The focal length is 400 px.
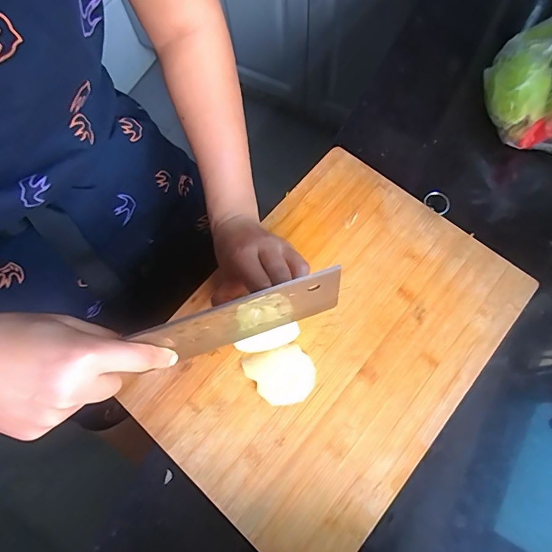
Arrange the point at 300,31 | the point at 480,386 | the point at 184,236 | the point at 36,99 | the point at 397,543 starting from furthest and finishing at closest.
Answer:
1. the point at 300,31
2. the point at 184,236
3. the point at 480,386
4. the point at 397,543
5. the point at 36,99

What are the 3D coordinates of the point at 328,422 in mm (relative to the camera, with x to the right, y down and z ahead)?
(50, 140, 378)

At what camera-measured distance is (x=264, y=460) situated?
0.369 meters

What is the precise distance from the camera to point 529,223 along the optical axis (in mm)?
587

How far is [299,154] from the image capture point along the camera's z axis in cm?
133.7

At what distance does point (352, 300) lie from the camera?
0.414 m

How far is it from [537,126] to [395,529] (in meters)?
0.442

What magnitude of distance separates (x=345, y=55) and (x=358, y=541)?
3.261ft

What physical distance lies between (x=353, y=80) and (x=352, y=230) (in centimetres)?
73.6

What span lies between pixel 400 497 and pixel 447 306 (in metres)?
0.190

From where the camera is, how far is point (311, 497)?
358 mm

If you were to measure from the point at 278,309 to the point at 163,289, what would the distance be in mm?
273

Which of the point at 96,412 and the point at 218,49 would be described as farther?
the point at 96,412

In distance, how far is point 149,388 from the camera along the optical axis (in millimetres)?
397

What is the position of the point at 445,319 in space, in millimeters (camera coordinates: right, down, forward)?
(173, 44, 403)

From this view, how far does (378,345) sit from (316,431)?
10.4 cm

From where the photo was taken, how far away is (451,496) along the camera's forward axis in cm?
36.8

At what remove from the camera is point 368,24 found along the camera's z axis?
0.872 meters

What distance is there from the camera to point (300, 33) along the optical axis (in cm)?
100.5

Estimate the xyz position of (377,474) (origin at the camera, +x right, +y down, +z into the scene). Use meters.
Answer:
(0.093, 0.181, 0.362)

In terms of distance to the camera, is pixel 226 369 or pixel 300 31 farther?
pixel 300 31

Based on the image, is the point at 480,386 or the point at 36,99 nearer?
the point at 36,99

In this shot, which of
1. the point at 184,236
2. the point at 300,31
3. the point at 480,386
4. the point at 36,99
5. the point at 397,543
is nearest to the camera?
the point at 36,99
